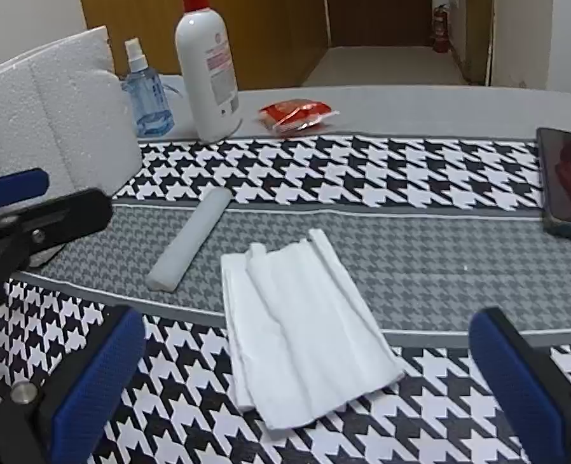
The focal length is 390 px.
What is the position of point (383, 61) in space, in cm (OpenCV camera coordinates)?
(84.4, -147.7, 308.4)

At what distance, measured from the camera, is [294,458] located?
15.8 centimetres

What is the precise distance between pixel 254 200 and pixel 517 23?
5.071 ft

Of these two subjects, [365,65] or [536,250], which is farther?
[365,65]

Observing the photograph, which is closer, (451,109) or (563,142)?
(563,142)

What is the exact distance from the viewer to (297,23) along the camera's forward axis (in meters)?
2.557

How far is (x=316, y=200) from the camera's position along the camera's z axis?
311mm

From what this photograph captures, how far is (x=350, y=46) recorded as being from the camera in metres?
3.566

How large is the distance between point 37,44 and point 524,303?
1.702 metres

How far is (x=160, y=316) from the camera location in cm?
23.9

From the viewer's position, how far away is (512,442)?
0.457ft

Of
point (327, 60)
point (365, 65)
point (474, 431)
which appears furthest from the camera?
point (327, 60)

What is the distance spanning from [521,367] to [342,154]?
1.004 ft

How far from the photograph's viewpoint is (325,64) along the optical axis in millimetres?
3150

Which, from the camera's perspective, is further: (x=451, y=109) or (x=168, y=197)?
(x=451, y=109)

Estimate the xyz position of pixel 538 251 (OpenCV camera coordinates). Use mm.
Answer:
(171, 17, 225)

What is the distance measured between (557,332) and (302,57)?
113.88 inches

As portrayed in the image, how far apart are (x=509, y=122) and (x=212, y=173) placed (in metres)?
0.328

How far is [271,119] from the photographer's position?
0.420m

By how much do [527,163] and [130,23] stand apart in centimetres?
161.4

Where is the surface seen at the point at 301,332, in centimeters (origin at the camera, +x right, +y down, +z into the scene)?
(0.8, 5.3, 20.0)

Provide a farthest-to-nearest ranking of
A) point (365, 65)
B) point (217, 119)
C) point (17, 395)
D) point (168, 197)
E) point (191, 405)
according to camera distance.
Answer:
point (365, 65), point (217, 119), point (168, 197), point (191, 405), point (17, 395)

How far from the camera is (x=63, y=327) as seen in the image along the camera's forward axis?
240mm
